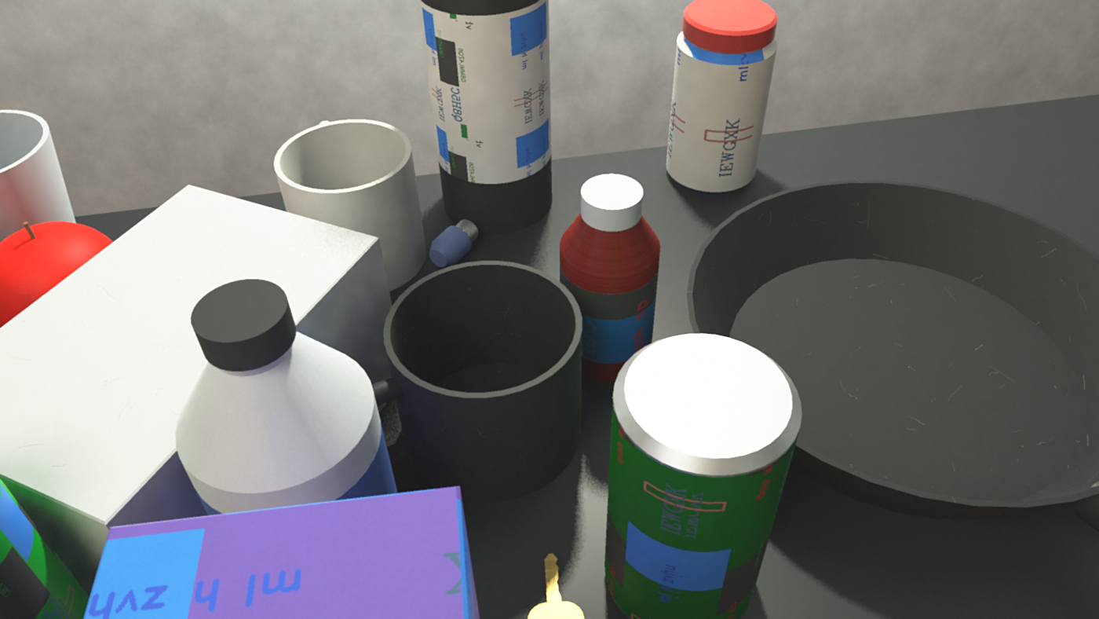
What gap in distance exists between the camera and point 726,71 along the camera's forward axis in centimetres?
52.8

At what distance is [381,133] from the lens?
0.528 metres

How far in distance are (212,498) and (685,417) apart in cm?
16.3

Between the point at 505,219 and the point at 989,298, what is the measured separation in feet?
0.986

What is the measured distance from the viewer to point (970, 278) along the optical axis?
51.6 cm

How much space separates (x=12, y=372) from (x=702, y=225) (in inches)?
15.77

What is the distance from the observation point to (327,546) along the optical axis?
0.170 metres

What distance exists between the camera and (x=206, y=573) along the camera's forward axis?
0.166 metres

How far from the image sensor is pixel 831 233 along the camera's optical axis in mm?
531

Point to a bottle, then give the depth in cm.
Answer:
(611, 273), 41.6 cm

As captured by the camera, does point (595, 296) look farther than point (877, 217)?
No

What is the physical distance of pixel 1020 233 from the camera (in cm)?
49.9

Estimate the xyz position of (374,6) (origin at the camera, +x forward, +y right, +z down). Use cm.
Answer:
(87.4, -18.0, -31.1)

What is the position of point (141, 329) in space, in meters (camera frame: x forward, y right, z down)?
(0.360, -0.173, 0.008)

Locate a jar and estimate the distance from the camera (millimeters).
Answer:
[721, 93], 539 millimeters

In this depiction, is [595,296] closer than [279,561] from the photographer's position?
No

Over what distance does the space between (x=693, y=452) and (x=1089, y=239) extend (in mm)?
420

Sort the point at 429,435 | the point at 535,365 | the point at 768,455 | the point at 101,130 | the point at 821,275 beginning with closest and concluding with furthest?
the point at 768,455 → the point at 429,435 → the point at 535,365 → the point at 821,275 → the point at 101,130

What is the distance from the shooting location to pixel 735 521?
297 mm
